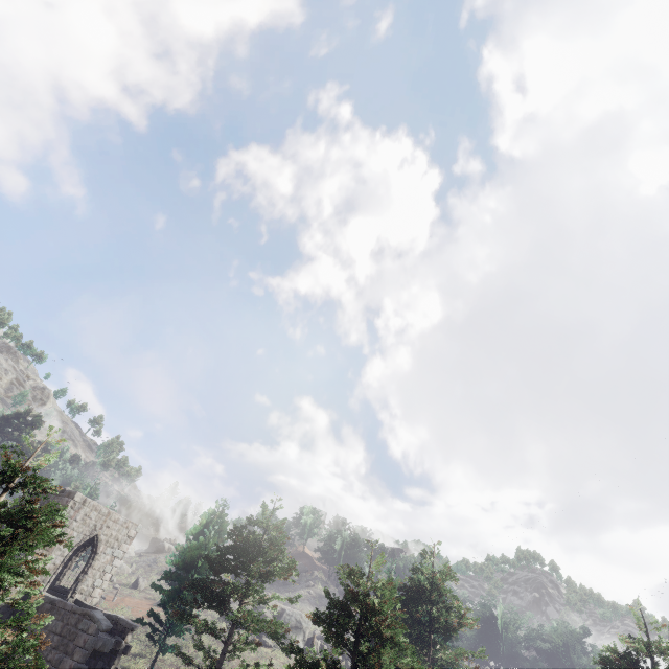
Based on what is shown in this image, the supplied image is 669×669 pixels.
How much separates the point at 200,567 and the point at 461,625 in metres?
18.0

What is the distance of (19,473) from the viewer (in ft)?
29.8

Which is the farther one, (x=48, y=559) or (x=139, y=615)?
(x=139, y=615)

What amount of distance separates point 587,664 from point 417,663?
64.3 m

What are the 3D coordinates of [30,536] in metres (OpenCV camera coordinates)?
(-7.91, 5.27, 8.71)

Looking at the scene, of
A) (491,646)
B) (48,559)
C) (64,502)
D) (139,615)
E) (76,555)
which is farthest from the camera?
(491,646)

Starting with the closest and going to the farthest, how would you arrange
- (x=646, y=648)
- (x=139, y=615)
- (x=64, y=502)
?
1. (x=646, y=648)
2. (x=64, y=502)
3. (x=139, y=615)

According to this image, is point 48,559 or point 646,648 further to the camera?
point 646,648

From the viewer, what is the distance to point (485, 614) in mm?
53156

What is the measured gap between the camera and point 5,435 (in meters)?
44.2

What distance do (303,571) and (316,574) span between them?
320 centimetres

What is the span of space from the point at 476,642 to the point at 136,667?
51246mm

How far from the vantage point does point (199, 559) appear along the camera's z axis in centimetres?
2462

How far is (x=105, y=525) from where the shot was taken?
2150 cm

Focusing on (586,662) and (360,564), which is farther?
(360,564)

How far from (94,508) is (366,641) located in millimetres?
18753

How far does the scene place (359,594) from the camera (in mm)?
12234

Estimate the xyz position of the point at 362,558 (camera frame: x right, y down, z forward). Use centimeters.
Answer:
(620, 5019, 7488)

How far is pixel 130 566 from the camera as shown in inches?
2576

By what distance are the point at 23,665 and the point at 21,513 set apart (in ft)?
11.6

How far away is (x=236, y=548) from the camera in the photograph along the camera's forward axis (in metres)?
18.7

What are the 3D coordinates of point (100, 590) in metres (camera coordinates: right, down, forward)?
(-14.71, 16.09, 21.06)

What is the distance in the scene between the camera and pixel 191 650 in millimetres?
29219
